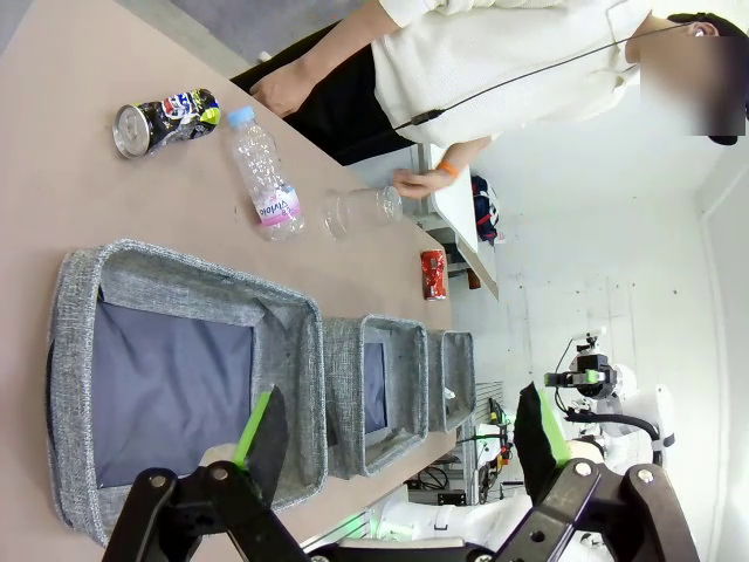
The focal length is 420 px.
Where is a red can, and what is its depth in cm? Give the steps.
Position in the image: (432, 273)
Edge pixels: (432, 251), (437, 299)
Size in pixels = sqrt((437 - 432)^2 + (299 - 251)^2) = 48 px
Real size: about 12.2 cm
Depth = focal length * real size / size in pixels = 420 * 12.2 / 48 = 106.8 cm
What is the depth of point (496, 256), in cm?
374.5
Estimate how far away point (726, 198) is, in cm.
227.0
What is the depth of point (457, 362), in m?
1.121
